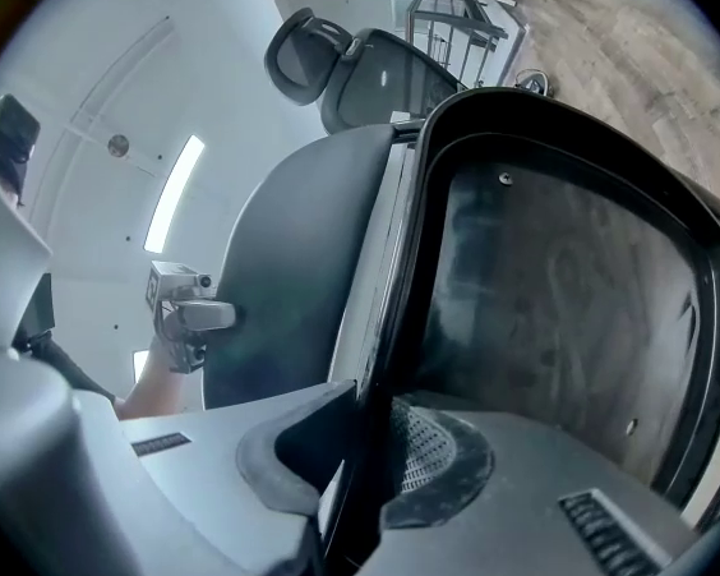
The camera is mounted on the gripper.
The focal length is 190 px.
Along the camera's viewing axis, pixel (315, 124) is 2.34 m out.
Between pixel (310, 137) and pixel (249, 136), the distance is 1.06 m.
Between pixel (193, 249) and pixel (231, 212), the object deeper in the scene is pixel (231, 212).
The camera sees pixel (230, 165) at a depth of 2.46 m.
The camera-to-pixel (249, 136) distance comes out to 2.47 m.
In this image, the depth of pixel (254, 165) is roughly 2.89 m.
